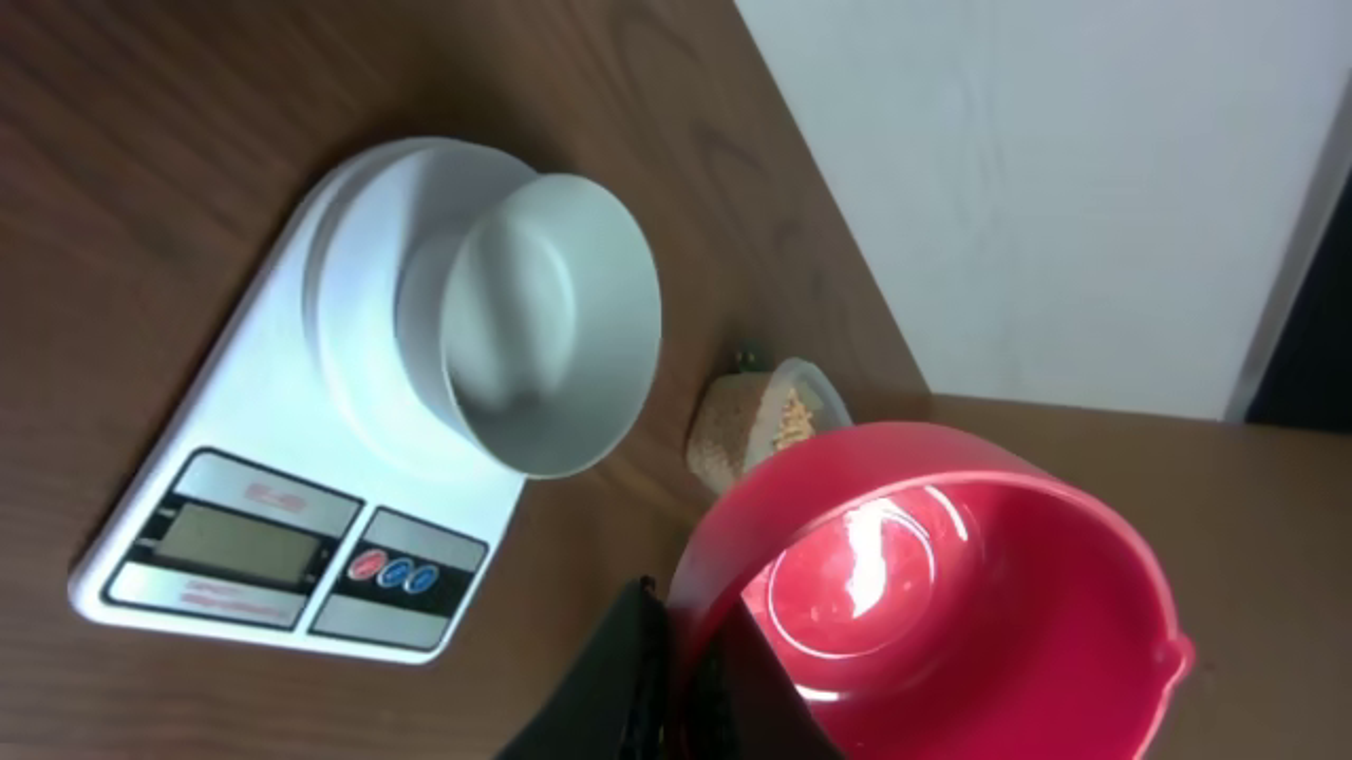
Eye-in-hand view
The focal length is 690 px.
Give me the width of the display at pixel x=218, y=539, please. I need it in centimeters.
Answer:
1.9 cm
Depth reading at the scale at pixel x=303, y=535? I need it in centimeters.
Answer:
25.9 cm
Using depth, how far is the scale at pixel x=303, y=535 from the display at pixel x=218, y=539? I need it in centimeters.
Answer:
2.9 cm
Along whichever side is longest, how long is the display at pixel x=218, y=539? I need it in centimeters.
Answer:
4.9 cm
